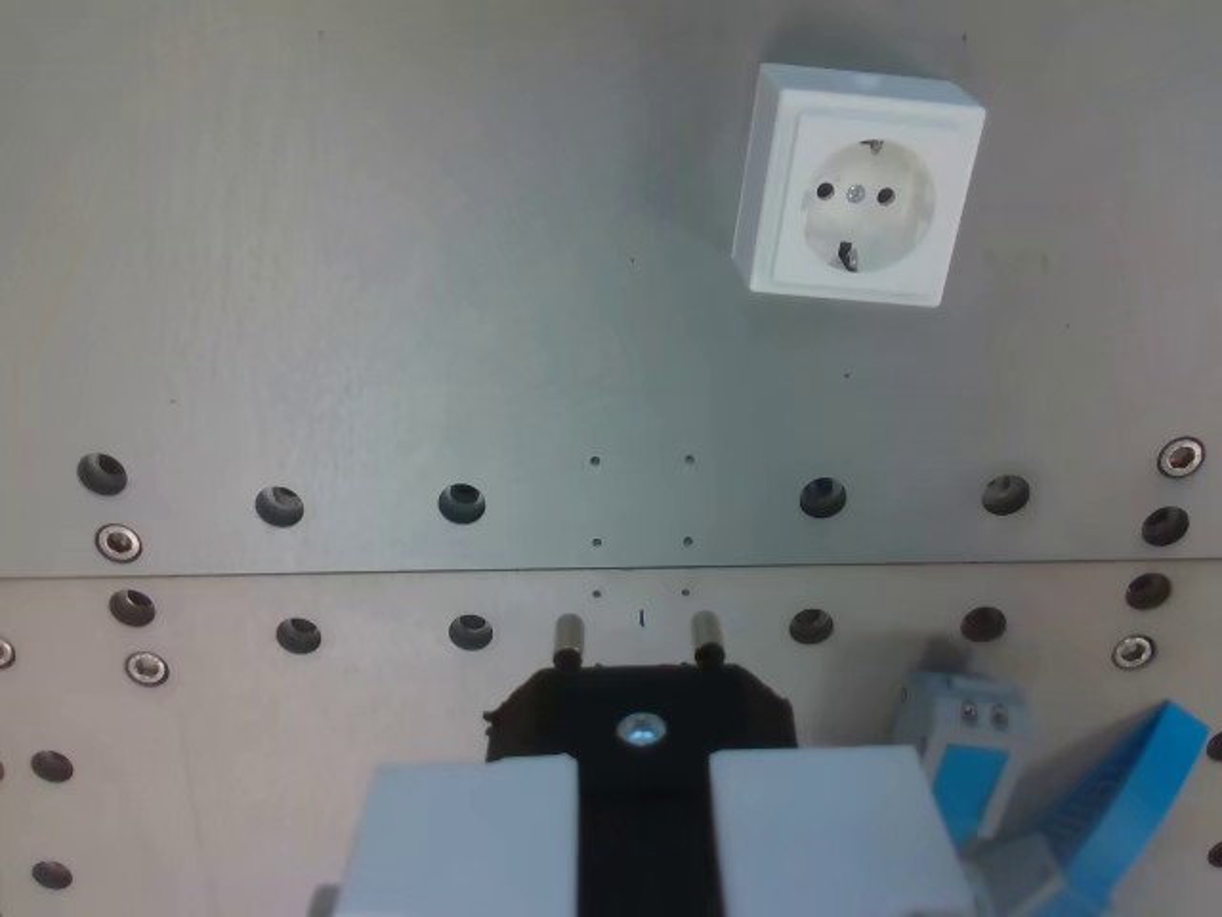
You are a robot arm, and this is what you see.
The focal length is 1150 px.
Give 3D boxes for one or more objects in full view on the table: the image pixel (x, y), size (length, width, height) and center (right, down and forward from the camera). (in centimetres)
white power socket: [856, 184], [6.2, 6.2, 5.3], [7.4, -8.9, 36.7] cm

